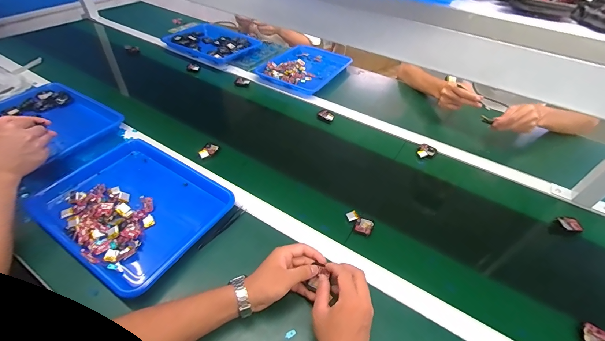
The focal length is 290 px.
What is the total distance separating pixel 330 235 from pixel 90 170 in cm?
52.7

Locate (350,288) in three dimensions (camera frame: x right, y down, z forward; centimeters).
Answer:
(6.6, 16.1, 39.3)

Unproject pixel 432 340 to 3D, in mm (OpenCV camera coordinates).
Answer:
(196, 257, 432)

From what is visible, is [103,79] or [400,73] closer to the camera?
[400,73]

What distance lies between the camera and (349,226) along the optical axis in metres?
0.573

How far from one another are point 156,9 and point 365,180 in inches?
54.65

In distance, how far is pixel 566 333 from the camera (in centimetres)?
46.3

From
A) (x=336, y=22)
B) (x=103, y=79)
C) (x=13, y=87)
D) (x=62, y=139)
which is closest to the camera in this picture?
(x=336, y=22)

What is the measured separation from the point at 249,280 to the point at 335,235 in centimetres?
20.3

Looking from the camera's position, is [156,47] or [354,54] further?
[354,54]

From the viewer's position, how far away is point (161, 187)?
2.002 feet

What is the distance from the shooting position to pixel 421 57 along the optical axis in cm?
28.5

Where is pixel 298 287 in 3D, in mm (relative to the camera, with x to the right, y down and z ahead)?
(-7, 187, 458)

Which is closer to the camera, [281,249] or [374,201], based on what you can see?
[281,249]

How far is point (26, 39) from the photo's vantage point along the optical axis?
1131mm

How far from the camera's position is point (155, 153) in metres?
0.670

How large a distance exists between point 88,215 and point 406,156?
705 mm

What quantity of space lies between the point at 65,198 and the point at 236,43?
0.761 metres

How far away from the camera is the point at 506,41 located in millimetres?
239

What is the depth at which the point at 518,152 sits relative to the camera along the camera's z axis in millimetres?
837

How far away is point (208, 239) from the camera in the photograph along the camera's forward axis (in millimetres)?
526

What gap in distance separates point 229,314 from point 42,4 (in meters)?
1.943

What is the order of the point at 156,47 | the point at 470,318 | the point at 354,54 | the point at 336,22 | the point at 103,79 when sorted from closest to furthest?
the point at 336,22, the point at 470,318, the point at 156,47, the point at 103,79, the point at 354,54
